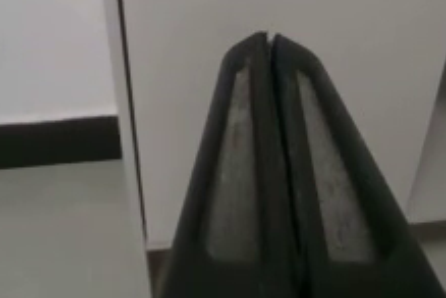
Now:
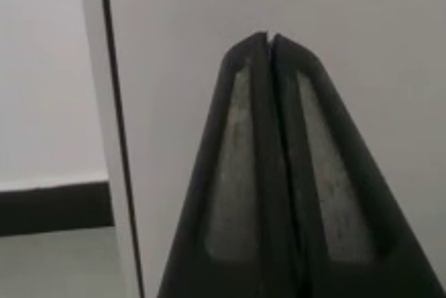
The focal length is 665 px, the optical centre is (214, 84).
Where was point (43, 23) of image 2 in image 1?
out of view
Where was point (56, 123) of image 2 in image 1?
[65, 60]
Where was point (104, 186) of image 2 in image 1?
[108, 120]
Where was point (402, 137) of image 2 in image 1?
[350, 22]
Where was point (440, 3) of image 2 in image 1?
out of view
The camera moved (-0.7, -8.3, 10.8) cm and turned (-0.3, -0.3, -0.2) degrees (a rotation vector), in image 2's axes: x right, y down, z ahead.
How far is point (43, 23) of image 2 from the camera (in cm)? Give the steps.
Same point in image 1: out of view, so can't triangulate
Depth by eye ≈ 69.6 cm
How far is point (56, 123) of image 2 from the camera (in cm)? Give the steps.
Same point in image 1: (65, 60)
Lens distortion: small
Without the rotation = (65, 60) rotated by (0.3, 0.3, 0.2) degrees = (69, 56)
Shift in y = 56 − 123 = -67 px
Pixels from centre = 56 − 84 = -28 px
Depth = (focal length × move down − pixels from centre × move ahead) / shift = (665 × (-8.3) − (-28) × 10.8) / (-67) = (-5519.5 − (-302.4)) / (-67) = -5217.1 / (-67) = 77.9 cm
